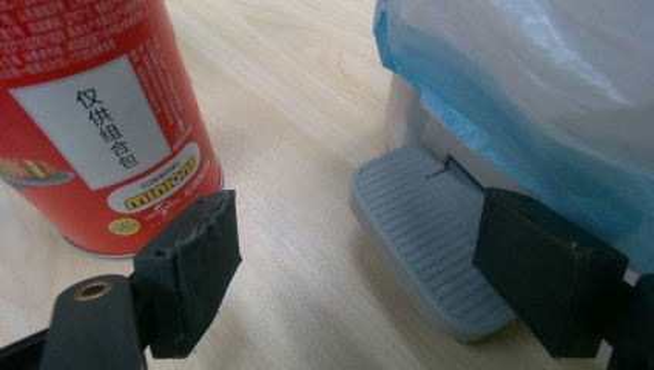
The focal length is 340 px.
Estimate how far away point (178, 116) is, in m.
0.109
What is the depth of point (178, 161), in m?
0.116
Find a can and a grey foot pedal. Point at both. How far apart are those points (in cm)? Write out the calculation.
Can: pixel (110, 161), depth ≈ 9.8 cm
Grey foot pedal: pixel (417, 198), depth ≈ 10.5 cm
Offset across the image ≈ 9.3 cm
Depth offset = 10.5 - 9.8 = 0.7 cm
Total distance = √(offset across the image² + depth offset²) = √(9.3² + 0.7²) = 9.3 cm
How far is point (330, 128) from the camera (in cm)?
18.2
